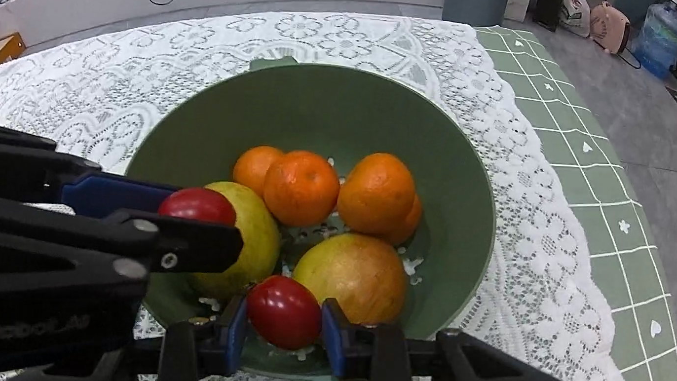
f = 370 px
Q: Would you mind estimating how wide the orange at (300, 184) is?
A: 4.3 centimetres
Q: Would you mind estimating how wide the small red fruit at (284, 313) is?
A: 2.7 centimetres
Q: Using depth, how far is the small red fruit at (284, 313) from the orange at (300, 184)?
A: 8.2 centimetres
Q: Estimate the distance between the camera and the green bowl at (344, 115).
A: 24.6 centimetres
